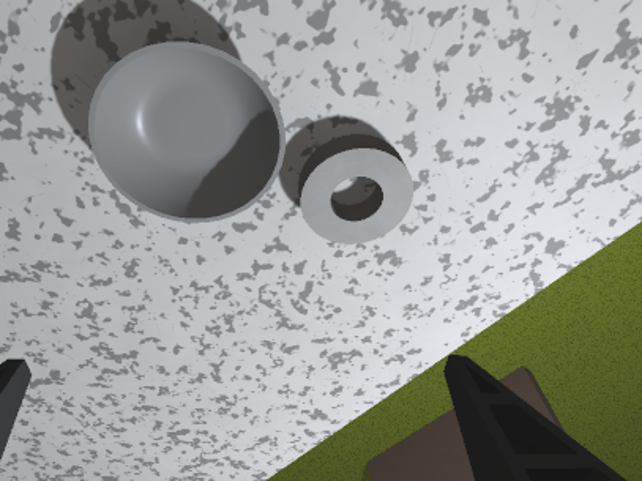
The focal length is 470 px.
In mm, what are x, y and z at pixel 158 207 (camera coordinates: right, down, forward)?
(-96, -19, 266)

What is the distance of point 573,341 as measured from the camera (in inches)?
73.26

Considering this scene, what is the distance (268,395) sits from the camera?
0.429 meters

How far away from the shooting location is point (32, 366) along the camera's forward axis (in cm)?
37.4

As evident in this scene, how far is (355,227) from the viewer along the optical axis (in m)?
0.301

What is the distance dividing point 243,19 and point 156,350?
0.268m

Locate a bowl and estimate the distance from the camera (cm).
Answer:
[186,131], 26.3 cm

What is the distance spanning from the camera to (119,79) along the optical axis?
0.735 ft

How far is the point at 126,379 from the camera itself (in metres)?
0.396

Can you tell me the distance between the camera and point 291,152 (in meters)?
0.284

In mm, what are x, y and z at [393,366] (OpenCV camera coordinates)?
(61, 111, 422)

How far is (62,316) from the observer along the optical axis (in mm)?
343
